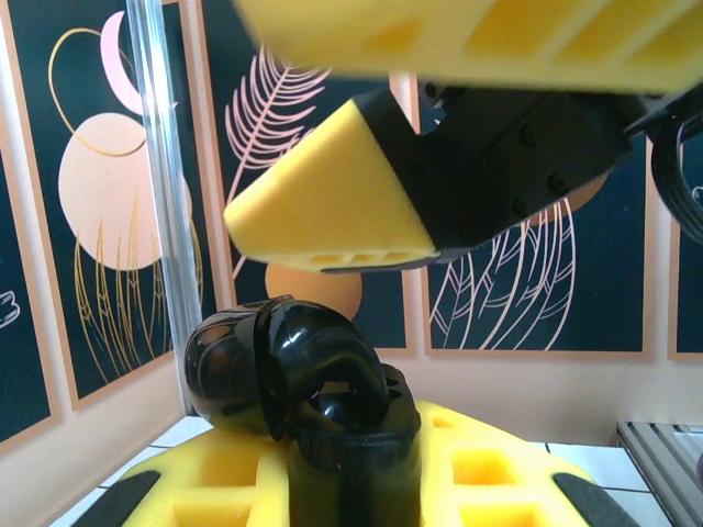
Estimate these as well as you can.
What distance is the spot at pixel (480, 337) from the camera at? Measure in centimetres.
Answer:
That's 69.2 cm.
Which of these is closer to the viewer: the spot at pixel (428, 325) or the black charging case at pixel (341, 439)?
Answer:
The black charging case at pixel (341, 439) is nearer.
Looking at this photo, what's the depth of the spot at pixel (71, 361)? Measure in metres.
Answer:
About 0.598 m.
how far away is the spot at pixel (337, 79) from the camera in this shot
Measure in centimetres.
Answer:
It's roughly 68.5 cm from the lens.
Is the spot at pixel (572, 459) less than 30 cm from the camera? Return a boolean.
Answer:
false
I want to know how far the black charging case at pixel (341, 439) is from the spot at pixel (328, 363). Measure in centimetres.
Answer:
It's about 1.4 cm.
